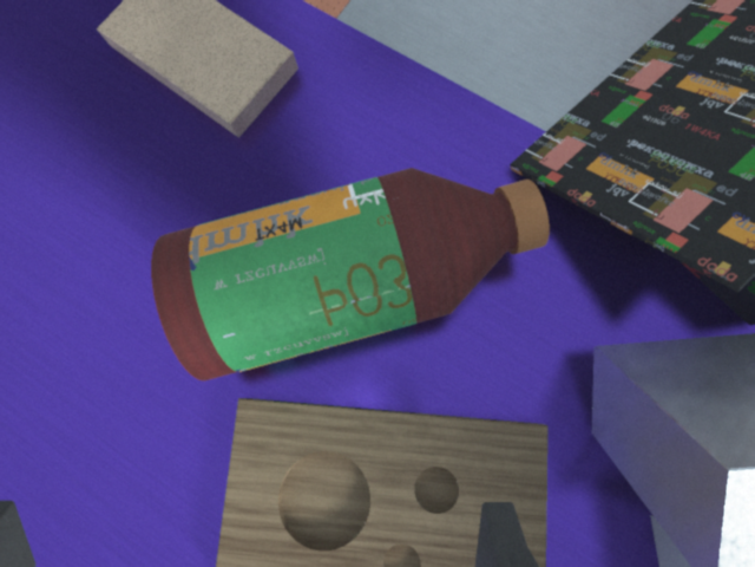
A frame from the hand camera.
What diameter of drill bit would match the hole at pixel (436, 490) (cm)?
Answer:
About 1.9 cm
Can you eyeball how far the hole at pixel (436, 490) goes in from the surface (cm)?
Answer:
About 0.7 cm
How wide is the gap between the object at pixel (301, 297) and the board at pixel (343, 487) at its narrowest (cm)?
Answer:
About 1.5 cm
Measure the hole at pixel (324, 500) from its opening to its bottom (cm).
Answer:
About 0.6 cm
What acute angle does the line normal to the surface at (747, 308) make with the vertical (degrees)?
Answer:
About 90 degrees
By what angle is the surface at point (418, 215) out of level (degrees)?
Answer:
About 4 degrees
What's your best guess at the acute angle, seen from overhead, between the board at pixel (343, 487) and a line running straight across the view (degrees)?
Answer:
About 5 degrees
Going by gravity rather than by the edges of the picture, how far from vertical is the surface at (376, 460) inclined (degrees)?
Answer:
About 90 degrees
